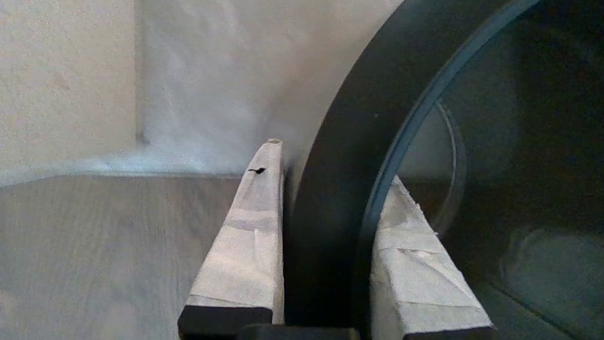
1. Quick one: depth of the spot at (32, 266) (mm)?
386 mm.
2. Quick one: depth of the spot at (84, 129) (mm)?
378 mm.
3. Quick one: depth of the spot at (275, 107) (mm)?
395 mm.
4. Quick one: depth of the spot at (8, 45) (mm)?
359 mm.
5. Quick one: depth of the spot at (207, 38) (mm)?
376 mm.
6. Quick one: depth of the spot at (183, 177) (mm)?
394 mm.
